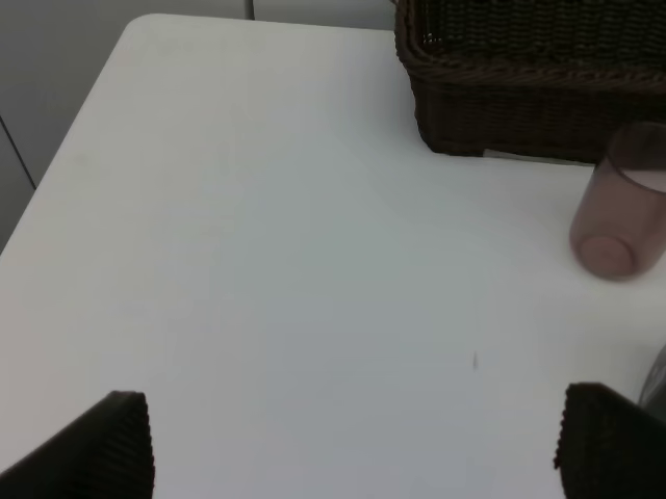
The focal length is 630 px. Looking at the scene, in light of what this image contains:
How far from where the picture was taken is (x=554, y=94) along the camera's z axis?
0.463 m

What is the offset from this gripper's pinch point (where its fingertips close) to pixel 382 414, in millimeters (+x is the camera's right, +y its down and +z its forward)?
(24, 69, 267)

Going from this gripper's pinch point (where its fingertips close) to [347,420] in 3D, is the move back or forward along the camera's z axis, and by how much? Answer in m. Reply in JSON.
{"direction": "forward", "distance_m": 0.264}

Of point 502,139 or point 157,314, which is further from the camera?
point 502,139

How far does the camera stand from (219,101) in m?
0.574

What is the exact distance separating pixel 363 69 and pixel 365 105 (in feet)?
0.181

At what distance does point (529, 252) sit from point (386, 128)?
6.71 inches

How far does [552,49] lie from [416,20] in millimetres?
165

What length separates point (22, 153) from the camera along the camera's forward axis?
2.746ft

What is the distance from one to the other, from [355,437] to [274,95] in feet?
1.093

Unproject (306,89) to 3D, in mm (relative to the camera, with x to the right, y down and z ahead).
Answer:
(-29, -153, 588)

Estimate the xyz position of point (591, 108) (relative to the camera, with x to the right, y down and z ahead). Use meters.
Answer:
(0.188, -0.108, 0.472)

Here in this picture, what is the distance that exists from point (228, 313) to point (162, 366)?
5.5 centimetres

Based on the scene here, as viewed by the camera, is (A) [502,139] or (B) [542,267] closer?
(B) [542,267]

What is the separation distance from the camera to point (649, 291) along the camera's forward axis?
0.455m

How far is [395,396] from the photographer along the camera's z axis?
0.398m

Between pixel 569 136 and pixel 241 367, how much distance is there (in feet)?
1.017

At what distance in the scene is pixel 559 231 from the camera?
0.489 metres

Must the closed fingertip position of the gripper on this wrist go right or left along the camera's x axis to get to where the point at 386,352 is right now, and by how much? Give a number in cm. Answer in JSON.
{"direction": "right", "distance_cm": 2.9}

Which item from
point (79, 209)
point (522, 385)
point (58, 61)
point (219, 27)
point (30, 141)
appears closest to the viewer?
point (522, 385)

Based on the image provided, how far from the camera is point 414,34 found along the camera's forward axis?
18.88 inches

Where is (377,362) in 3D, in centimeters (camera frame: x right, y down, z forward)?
(2.6, 7.1, 41.3)

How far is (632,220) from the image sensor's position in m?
0.407

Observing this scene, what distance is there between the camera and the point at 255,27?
648mm

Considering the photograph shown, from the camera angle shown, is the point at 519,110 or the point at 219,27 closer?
the point at 519,110

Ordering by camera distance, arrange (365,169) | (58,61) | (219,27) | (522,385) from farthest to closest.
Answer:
1. (58,61)
2. (219,27)
3. (365,169)
4. (522,385)

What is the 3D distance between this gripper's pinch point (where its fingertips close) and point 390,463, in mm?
266
